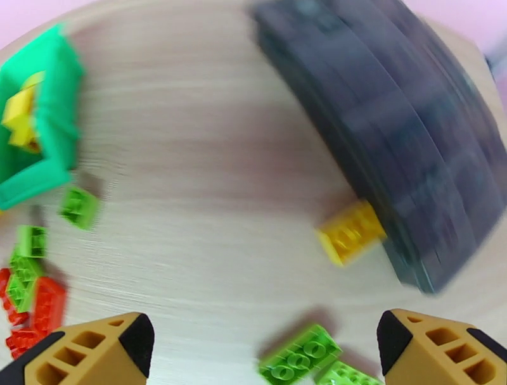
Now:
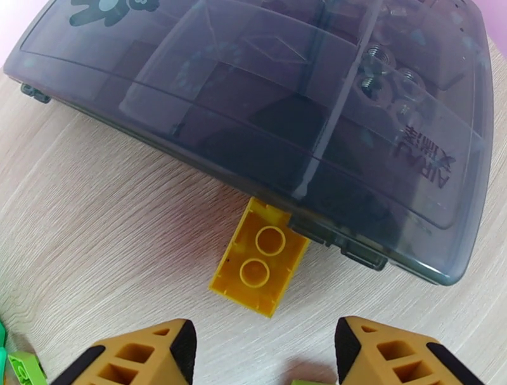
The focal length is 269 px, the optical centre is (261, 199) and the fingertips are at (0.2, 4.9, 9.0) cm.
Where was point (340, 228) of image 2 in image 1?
[405, 238]
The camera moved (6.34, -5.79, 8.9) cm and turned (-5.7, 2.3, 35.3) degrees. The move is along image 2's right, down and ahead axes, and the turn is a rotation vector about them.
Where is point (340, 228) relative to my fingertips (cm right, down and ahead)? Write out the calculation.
In image 1: (405, 238)
Lens distortion: too large to triangulate
Depth by eye ≈ 8.2 cm
Right of the camera = (x − centre x) × depth ÷ focal length = (340 − 261) × 8.2 ÷ 269 = 2.4 cm
Down from the camera = (y − centre y) × depth ÷ focal length = (228 − 199) × 8.2 ÷ 269 = 0.9 cm
From the fingertips = (right, down, depth) − fingertips = (2.4, 0.9, 8.2) − (0.2, 4.9, 9.0) = (2.2, -4.0, -0.8) cm
Between the fingers? no
